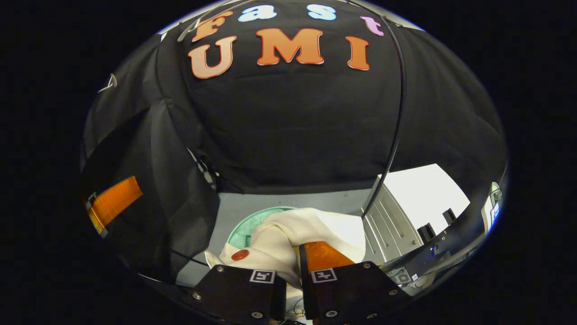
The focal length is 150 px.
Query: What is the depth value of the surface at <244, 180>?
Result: Roughly 97.6 centimeters.
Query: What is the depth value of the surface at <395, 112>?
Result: Roughly 78.2 centimeters.
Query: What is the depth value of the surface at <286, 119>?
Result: Roughly 76.9 centimeters.
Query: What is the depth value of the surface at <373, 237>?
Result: Roughly 59.2 centimeters.
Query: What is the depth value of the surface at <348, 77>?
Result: Roughly 66.1 centimeters.
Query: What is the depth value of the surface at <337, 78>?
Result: Roughly 66.1 centimeters.
